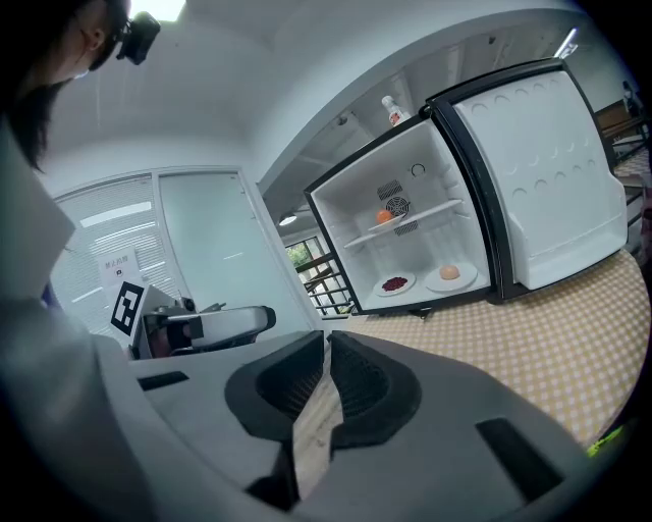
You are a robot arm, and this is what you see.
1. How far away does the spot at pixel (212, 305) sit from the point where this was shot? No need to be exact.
1.1 metres
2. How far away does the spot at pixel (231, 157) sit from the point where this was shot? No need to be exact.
1.5 metres
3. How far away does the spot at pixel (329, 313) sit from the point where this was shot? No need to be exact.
2.1 metres
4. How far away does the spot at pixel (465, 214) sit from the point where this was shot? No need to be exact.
0.3 metres
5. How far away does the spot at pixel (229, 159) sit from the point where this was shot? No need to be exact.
1.5 metres
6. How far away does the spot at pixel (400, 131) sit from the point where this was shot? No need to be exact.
0.3 metres
